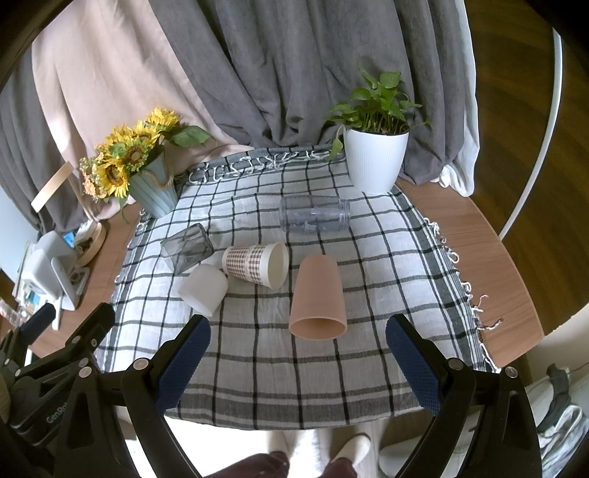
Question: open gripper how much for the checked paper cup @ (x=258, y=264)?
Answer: 5.8 centimeters

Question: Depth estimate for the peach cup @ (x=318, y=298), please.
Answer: 27.1 centimeters

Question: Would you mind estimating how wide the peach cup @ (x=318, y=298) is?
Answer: 6.5 centimeters

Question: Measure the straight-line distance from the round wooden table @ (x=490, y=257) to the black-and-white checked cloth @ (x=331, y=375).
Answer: 38.6 centimeters

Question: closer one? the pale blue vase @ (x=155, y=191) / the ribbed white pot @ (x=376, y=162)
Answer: the ribbed white pot

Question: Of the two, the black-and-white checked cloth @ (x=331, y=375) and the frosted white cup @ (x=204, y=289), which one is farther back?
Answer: the frosted white cup

